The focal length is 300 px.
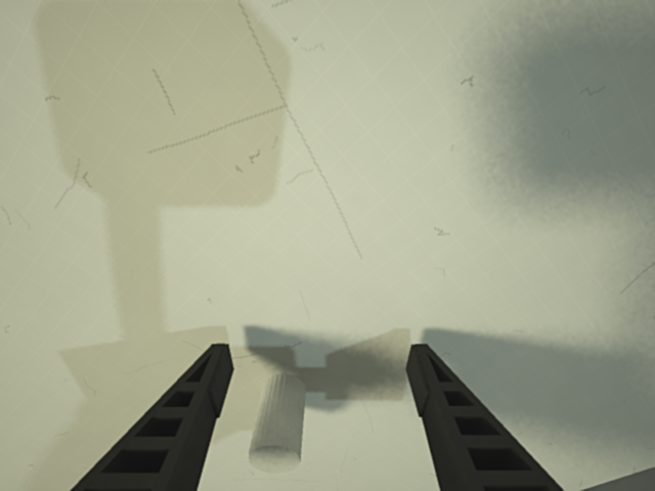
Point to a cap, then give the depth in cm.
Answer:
(278, 426), 11.3 cm

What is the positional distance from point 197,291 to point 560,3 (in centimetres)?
13.3

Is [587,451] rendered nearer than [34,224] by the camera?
No

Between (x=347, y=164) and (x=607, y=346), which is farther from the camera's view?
(x=607, y=346)

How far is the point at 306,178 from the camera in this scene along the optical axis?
0.09 meters

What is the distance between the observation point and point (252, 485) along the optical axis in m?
0.18

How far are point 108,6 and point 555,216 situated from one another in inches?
5.35

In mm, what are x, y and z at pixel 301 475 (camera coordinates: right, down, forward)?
(-15, 136, 176)

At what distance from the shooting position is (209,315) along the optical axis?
117mm

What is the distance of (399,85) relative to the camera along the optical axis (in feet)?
0.26

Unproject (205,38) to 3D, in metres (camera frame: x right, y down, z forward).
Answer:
(-0.030, -0.051, 0.074)

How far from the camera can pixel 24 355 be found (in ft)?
0.42

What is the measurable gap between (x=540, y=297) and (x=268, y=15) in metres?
0.13

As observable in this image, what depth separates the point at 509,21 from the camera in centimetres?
7.2

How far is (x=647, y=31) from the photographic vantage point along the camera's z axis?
2.85 inches

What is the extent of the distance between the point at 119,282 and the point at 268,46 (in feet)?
0.31

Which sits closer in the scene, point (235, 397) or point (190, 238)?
point (190, 238)

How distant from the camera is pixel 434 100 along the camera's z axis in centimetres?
8.0
